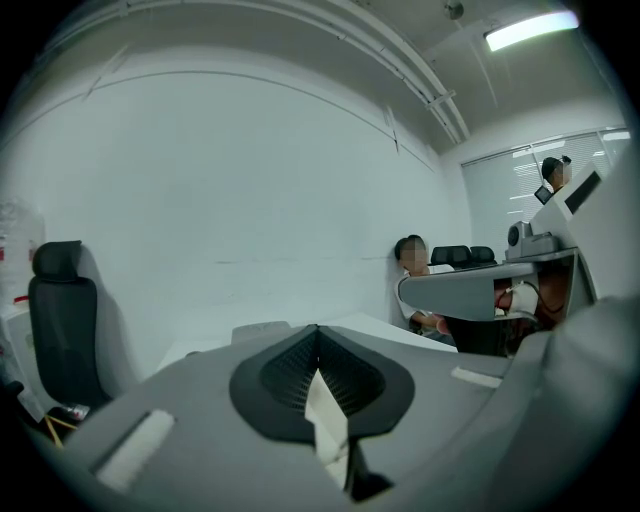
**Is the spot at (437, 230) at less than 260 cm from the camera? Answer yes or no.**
yes

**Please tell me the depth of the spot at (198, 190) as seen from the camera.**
~47.5 cm

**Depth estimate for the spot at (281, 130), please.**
~63.6 cm

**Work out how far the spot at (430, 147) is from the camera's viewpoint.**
~168.4 cm

